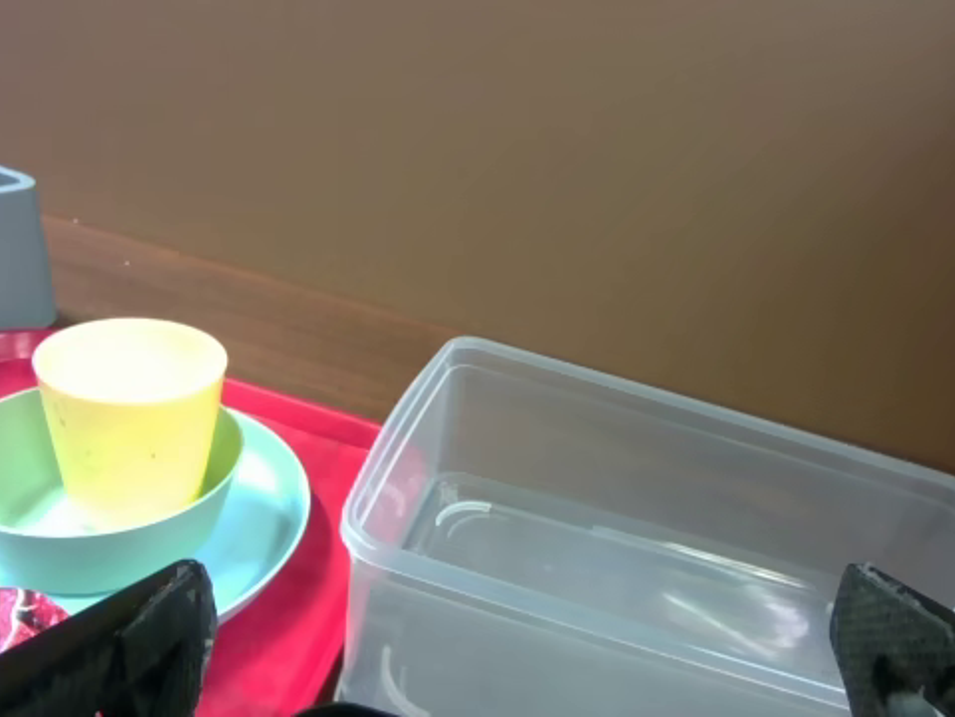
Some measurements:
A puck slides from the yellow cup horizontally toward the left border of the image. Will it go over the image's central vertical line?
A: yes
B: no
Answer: B
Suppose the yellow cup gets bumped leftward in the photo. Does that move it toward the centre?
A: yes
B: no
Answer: B
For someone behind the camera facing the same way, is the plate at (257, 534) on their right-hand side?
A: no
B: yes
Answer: A
